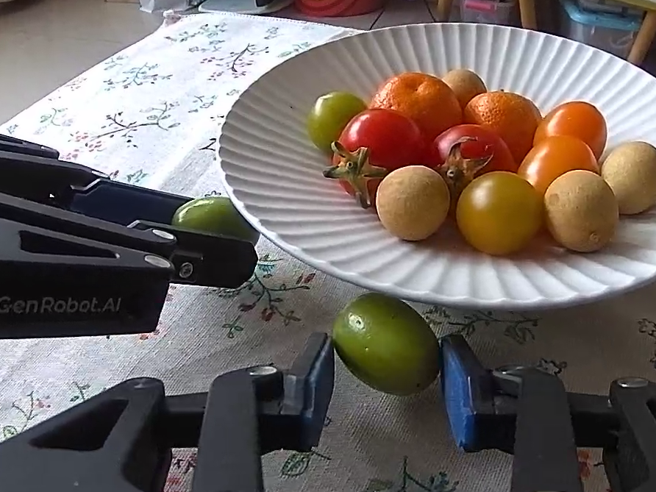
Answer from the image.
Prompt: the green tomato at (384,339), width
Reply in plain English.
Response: 3.1 centimeters or so.

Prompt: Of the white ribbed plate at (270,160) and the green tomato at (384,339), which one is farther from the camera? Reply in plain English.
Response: The farther one is the white ribbed plate.

